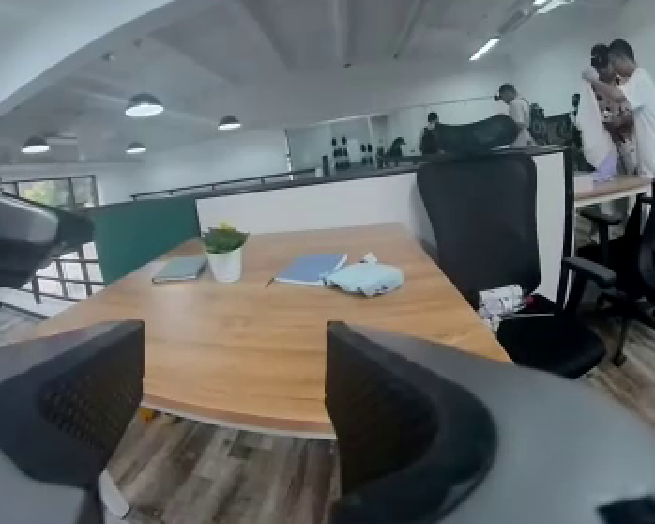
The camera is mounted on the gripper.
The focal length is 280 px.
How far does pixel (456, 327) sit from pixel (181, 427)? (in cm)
Approx. 123.2 cm.

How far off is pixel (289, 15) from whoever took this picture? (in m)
Approx. 3.105 m.

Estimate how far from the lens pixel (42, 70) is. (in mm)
Approx. 1074 mm.

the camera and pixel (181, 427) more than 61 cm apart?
Yep.

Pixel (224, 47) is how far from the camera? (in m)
Approx. 3.393 m.

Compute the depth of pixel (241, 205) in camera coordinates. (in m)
Approx. 1.287 m.

